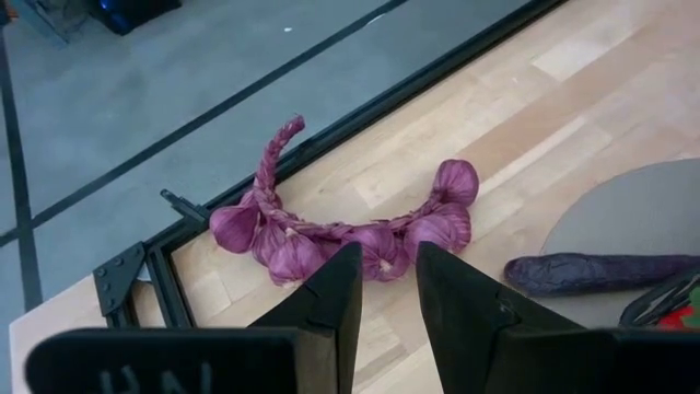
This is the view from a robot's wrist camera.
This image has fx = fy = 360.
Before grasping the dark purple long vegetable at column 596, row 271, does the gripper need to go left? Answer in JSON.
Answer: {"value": false}
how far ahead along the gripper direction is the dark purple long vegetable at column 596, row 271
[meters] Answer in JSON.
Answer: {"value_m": 0.163}
